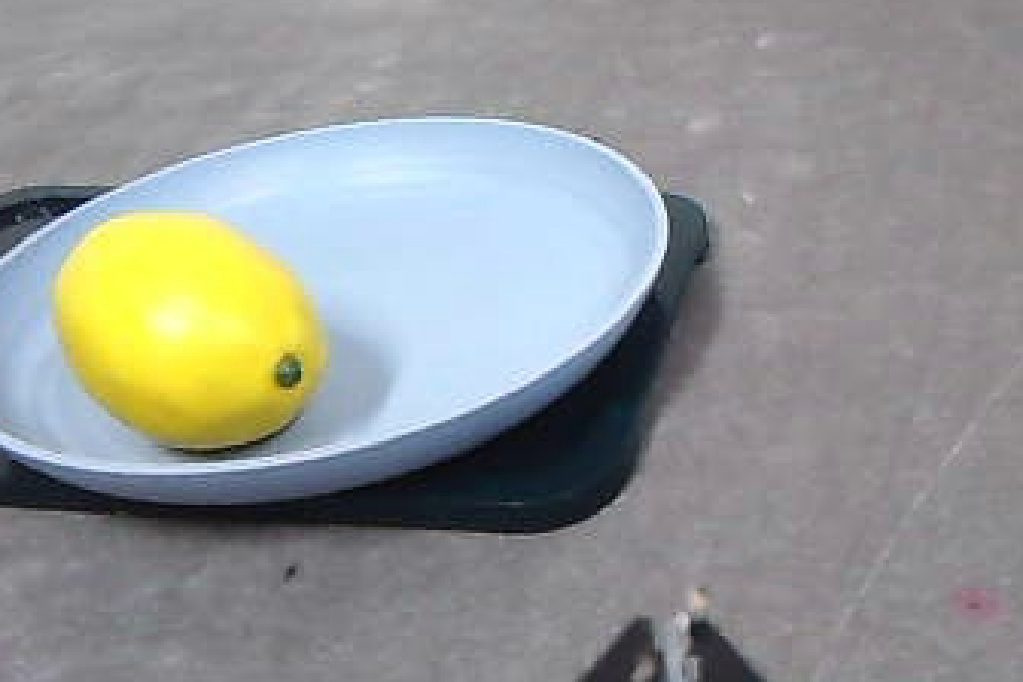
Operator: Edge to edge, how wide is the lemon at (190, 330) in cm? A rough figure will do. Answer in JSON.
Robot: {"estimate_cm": 7}
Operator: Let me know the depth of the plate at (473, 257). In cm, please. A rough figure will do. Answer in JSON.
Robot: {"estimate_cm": 42}
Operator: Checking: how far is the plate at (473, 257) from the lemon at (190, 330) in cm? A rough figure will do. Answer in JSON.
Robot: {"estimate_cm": 11}
